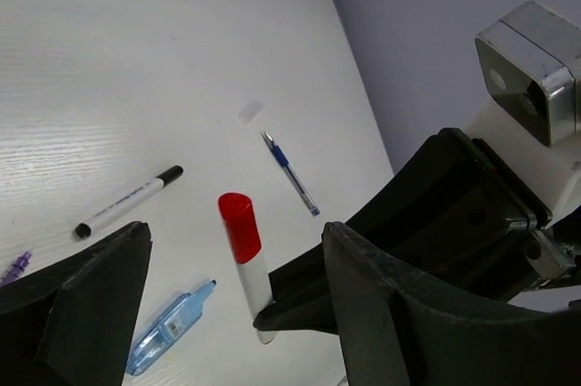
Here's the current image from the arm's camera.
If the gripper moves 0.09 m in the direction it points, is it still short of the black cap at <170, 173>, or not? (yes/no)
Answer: Yes.
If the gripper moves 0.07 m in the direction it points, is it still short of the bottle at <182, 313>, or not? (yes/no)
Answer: No.
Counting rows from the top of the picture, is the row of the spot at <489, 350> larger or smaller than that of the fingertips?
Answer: Larger.
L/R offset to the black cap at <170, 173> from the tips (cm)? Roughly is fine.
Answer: 7 cm to the left.
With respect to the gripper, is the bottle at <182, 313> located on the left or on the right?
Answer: Left.
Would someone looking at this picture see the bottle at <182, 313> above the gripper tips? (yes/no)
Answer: No.
